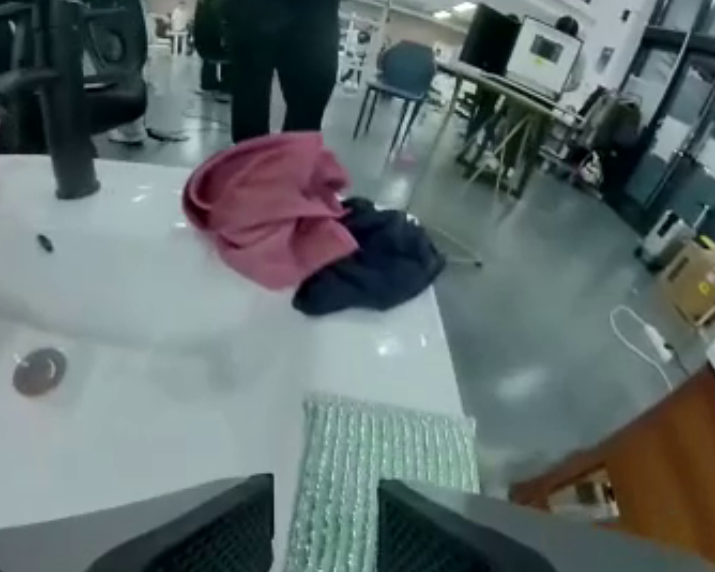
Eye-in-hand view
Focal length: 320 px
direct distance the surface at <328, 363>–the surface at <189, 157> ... 170 centimeters.
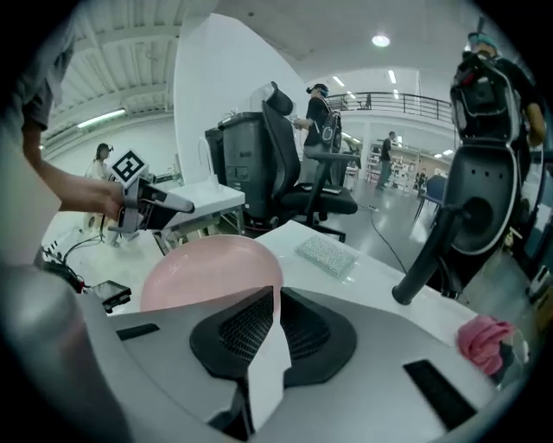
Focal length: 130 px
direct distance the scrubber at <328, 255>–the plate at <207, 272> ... 26 centimeters.
